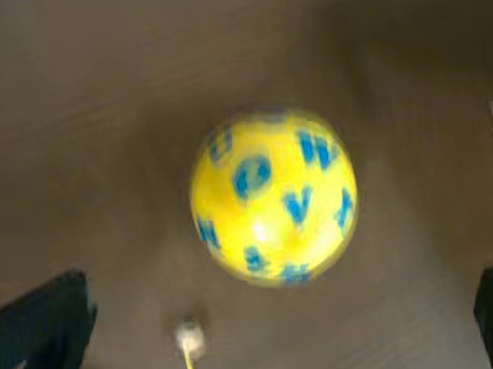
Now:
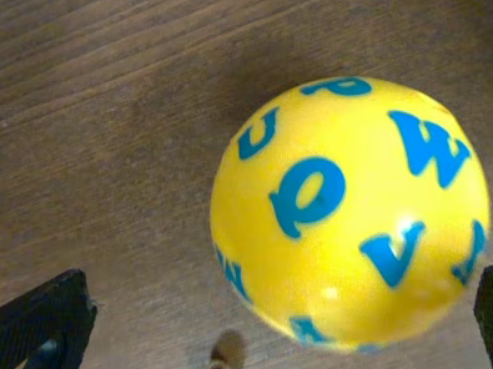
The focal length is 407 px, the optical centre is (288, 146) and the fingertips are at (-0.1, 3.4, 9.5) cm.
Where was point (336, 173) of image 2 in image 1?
[266, 163]
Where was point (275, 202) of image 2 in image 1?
[233, 180]
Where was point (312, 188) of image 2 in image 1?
[254, 172]
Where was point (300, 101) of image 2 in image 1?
[246, 127]
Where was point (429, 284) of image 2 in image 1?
[319, 223]
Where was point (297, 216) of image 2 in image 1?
[245, 186]
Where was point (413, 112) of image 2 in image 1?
[308, 131]
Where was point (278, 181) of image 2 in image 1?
[235, 169]
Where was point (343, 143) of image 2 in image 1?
[270, 147]
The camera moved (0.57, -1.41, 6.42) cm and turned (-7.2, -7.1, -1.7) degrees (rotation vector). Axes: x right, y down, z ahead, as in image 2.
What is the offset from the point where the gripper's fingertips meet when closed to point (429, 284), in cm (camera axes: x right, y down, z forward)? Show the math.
Same point in image 1: (319, 223)
Lens distortion: small
Corrected for the turn = (319, 223) rotated by (7.2, 7.1, 1.7) degrees = (368, 173)
Parallax in y = 173 - 284 = -111 px
Pixels from centre = 173 - 146 = 27 px
Depth = (focal length * move down - pixels from centre * move ahead) / parallax = (407 * (-1.41) - 27 * 6.42) / (-111) = (-573.87 - 173.34) / (-111) = -747.21 / (-111) = 6.7 cm
Right of the camera = (x - centre x) * depth / focal length = (429 - 288) * 6.7 / 407 = 2.3 cm
Down from the camera = (y - centre y) * depth / focal length = (284 - 146) * 6.7 / 407 = 2.3 cm
From the fingertips = (right, down, depth) - fingertips = (2.3, 2.3, 6.7) - (-0.1, 3.4, 9.5) = (2.4, -1.1, -2.8) cm
Is that point where the fingertips would close? no
